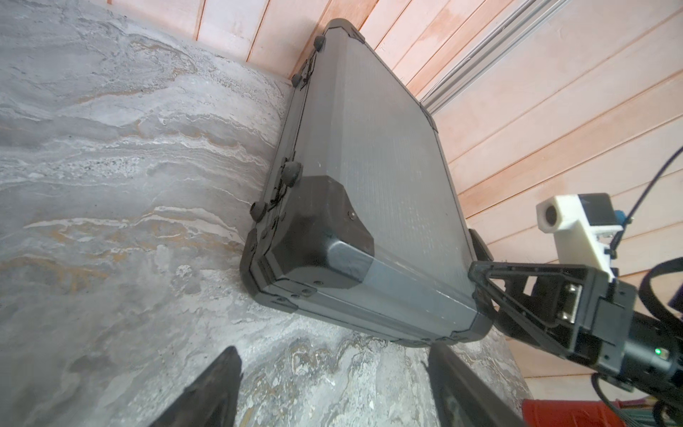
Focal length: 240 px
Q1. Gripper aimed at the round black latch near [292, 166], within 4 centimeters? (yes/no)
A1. no

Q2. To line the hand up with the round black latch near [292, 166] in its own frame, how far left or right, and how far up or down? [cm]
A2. left by 2.7; up by 4.7

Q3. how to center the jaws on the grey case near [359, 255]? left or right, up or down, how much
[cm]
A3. right by 1.2; up by 1.3

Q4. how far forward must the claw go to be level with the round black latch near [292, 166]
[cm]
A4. 8.7

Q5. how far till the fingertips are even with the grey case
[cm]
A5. 4.4

